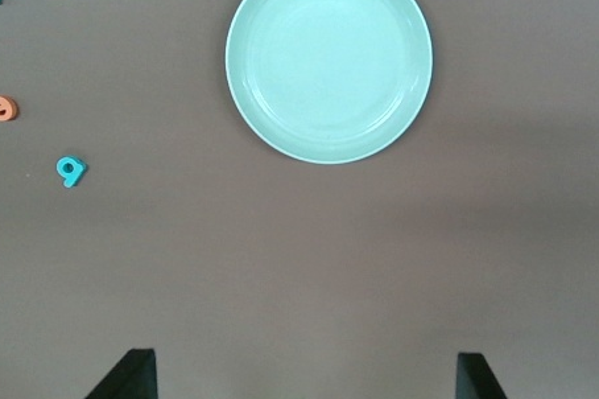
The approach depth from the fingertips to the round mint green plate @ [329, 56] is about 14 in.
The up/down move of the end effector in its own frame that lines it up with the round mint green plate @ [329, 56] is 5 in up.
